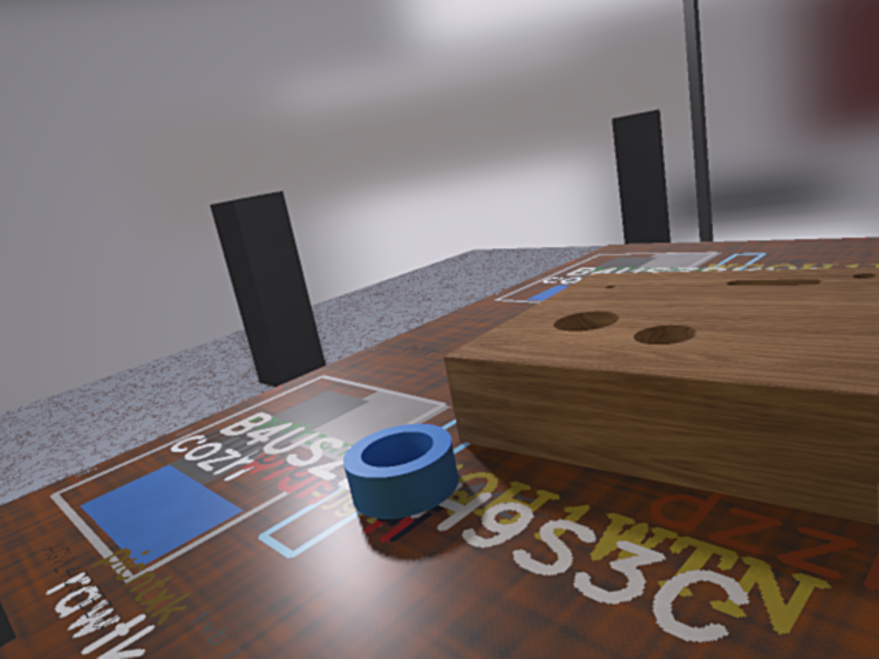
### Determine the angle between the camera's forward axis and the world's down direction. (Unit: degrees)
around 74 degrees

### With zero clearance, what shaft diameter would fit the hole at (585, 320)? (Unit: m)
around 0.032 meters

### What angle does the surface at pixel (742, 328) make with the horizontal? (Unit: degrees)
around 0 degrees

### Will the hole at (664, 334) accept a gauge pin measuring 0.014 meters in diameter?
yep

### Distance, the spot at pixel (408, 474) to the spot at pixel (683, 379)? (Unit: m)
around 0.109 meters

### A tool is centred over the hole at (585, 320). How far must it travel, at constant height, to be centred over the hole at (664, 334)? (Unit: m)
around 0.047 meters

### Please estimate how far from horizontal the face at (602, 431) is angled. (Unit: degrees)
around 90 degrees

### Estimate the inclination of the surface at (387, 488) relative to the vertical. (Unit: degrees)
around 0 degrees

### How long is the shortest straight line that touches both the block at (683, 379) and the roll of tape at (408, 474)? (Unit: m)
around 0.020 meters

